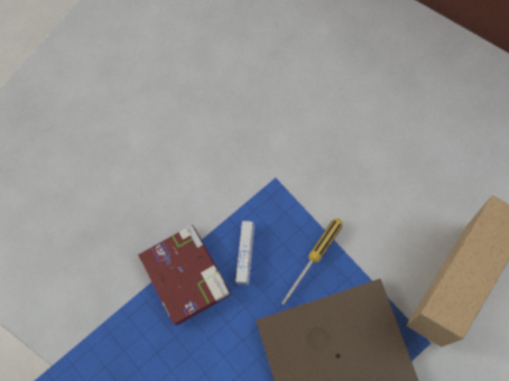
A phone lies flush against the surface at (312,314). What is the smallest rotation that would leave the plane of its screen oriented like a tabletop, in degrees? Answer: 0 deg
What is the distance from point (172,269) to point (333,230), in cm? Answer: 18.2 cm
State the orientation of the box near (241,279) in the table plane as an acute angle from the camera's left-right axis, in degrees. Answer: 84 deg
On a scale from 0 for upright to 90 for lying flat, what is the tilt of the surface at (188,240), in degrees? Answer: 90 deg
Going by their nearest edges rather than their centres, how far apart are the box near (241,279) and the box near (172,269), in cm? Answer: 1.2 cm
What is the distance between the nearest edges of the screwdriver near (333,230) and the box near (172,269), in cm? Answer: 5.6 cm
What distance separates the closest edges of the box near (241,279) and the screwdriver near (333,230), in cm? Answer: 4.3 cm
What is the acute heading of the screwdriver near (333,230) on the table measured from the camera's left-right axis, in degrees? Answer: 55 deg
